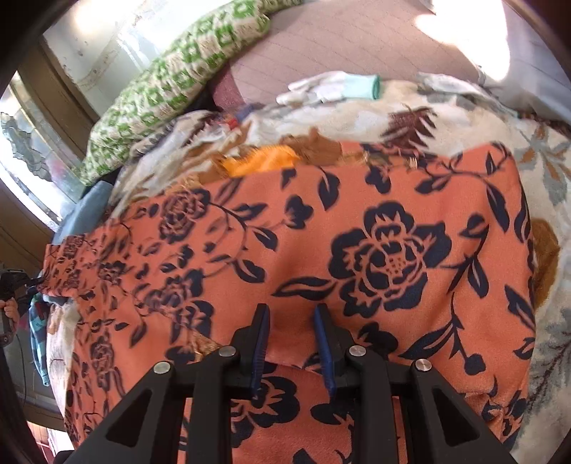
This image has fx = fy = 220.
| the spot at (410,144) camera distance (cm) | 17 |
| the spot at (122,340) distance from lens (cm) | 15 |
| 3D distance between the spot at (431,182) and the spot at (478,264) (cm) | 7 |
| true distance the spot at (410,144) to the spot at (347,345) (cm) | 19 |
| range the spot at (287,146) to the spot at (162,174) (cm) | 25 |
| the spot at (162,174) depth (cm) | 32 |
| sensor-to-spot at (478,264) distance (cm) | 9 |
